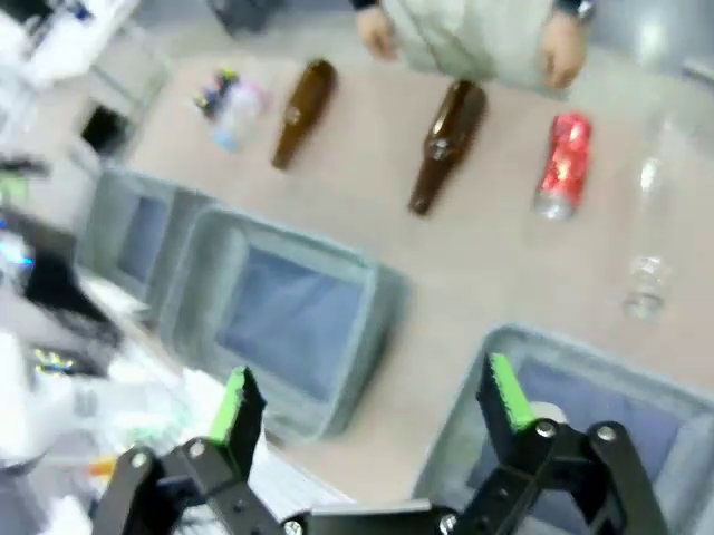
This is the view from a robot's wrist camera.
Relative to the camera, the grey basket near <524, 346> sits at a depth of 39.9 cm.
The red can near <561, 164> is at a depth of 41.0 cm.
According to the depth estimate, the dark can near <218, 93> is 70.3 cm from the camera.
